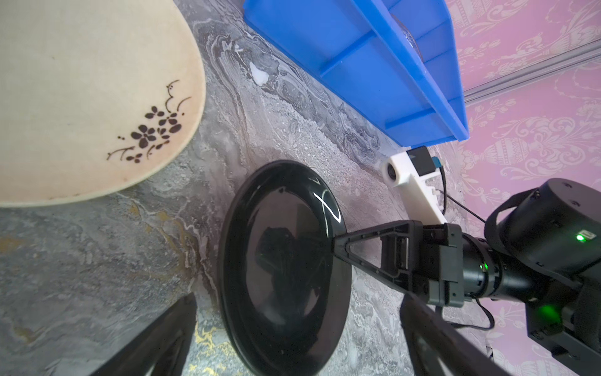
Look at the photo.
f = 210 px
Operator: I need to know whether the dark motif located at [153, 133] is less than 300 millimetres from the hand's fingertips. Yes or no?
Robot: Yes
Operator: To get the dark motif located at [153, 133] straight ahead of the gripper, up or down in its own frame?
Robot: Up
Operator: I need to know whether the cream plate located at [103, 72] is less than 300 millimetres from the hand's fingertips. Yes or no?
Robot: Yes
